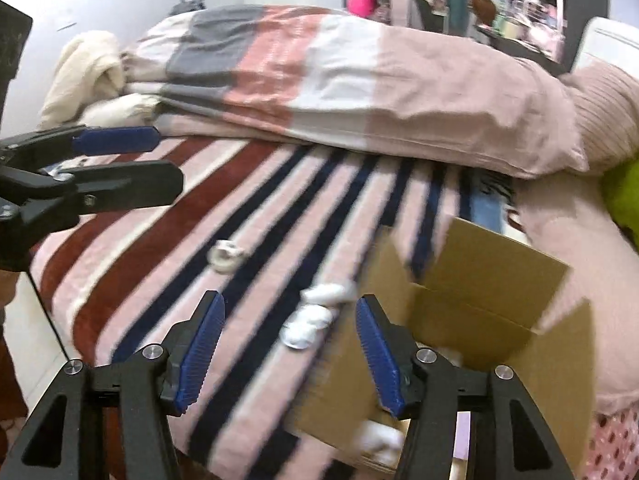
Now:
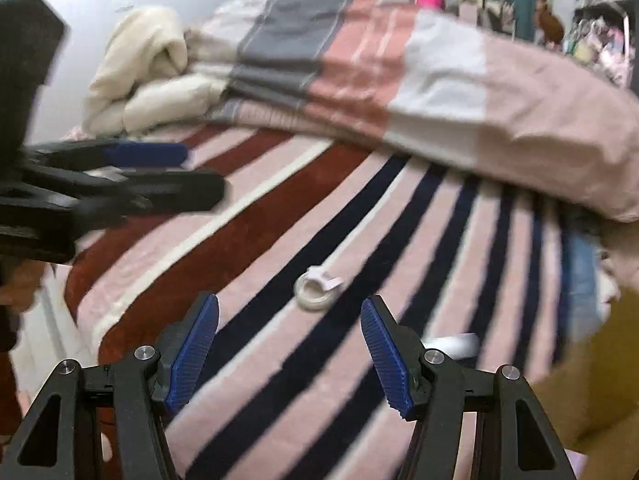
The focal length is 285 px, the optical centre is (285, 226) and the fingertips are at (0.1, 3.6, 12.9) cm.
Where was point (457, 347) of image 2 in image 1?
[338, 292]
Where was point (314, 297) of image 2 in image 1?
[222, 262]
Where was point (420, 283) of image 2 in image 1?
[310, 247]
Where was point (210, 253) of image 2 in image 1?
[149, 240]
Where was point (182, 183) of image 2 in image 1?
[131, 177]
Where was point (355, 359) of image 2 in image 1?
[256, 306]
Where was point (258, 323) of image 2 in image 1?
[183, 286]
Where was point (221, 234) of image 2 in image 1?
[157, 225]
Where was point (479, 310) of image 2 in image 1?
[364, 265]
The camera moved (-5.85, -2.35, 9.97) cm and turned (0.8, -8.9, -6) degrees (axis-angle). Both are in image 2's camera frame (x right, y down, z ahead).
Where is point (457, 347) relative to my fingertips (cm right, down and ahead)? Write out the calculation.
Match in image 1: (338, 292)
Lens distortion: too large to triangulate
Estimated depth: about 21.5 cm
Right of the camera: about 16.4 cm
Down from the camera: about 11.5 cm
Offset = (right, down, depth) - fingertips = (16.4, 11.5, 21.5) - (0.1, 3.6, 12.9) = (16.3, 7.9, 8.6) cm
Between the fingers? no
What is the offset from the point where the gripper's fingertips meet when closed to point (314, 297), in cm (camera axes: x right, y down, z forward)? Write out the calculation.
Match in image 1: (222, 262)
Lens distortion: small
With the camera's turn undone = (222, 262) rotated by (-0.8, 8.9, 6) degrees = (264, 261)
Parallax in x = 264 - 314 = -50 px
Pixels from centre = 264 - 285 = -21 px
Depth = (focal length * move right - pixels from centre * move ahead) / parallax = (285 * (-5.85) - (-21) * 9.97) / (-50) = (-1667.25 - (-209.37)) / (-50) = -1457.88 / (-50) = 29.2 cm
Right of the camera: about 3.1 cm
Down from the camera: about 7.5 cm
Offset = (right, down, depth) - fingertips = (3.1, 7.5, 29.2) - (0.1, 3.6, 12.9) = (3.0, 3.9, 16.3) cm
Between the fingers? no
